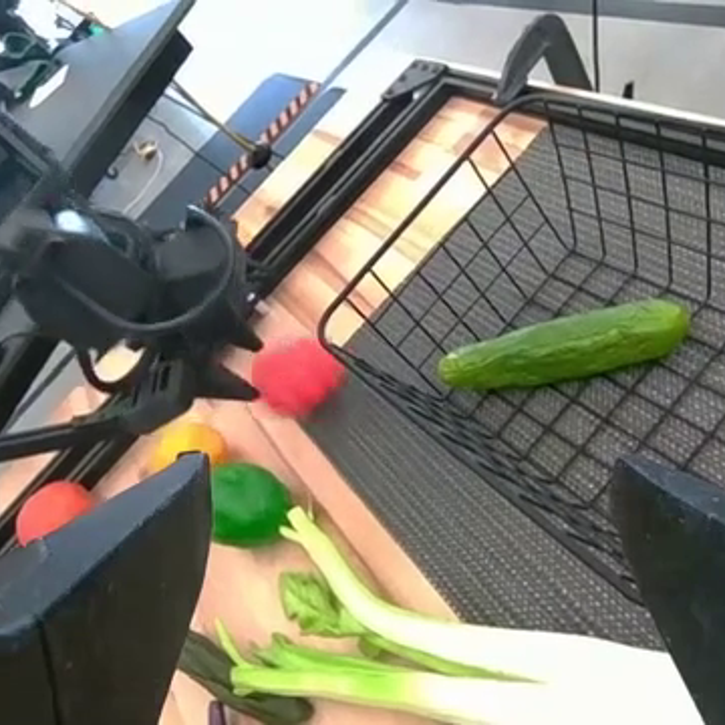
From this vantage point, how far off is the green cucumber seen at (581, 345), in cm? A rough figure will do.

About 43 cm from the camera.

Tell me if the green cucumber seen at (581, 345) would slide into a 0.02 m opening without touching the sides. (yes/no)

No

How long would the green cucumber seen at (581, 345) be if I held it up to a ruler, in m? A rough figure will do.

Around 0.16 m long.

